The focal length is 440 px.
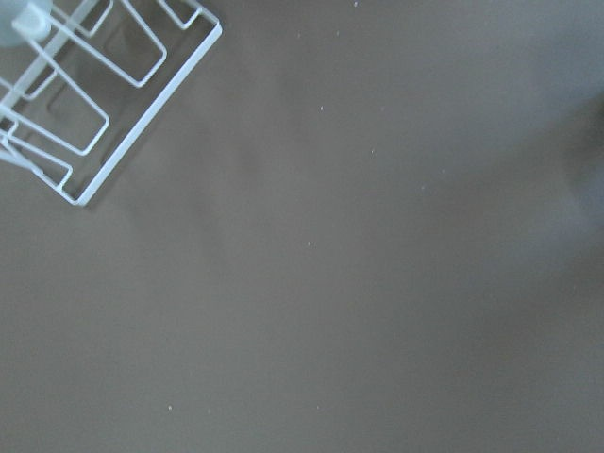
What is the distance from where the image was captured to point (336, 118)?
1.431ft

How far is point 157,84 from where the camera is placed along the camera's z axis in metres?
0.449

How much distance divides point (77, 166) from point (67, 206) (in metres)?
0.042

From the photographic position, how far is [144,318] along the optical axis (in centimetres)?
42.9

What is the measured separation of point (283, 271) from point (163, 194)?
5.61 inches

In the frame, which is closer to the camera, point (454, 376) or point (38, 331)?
point (454, 376)

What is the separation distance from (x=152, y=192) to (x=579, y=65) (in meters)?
0.439

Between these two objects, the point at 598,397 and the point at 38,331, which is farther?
the point at 38,331

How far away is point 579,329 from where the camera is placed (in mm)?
405

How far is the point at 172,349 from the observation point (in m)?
0.424

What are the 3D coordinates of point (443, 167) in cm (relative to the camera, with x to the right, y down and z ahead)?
(13.6, -6.0, 42.6)

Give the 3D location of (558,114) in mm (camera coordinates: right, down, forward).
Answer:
(248, -111, 424)

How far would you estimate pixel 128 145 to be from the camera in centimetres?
44.5

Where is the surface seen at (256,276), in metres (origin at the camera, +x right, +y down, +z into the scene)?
(-0.045, 0.046, 0.426)

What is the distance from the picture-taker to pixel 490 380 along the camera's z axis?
15.94 inches

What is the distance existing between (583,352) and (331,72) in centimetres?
35.7

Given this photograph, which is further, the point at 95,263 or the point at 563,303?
the point at 95,263

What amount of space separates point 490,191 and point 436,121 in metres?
0.085

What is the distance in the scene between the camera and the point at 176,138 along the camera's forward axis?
0.443 metres

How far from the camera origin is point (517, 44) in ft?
1.418

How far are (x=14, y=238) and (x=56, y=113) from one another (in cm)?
13.4
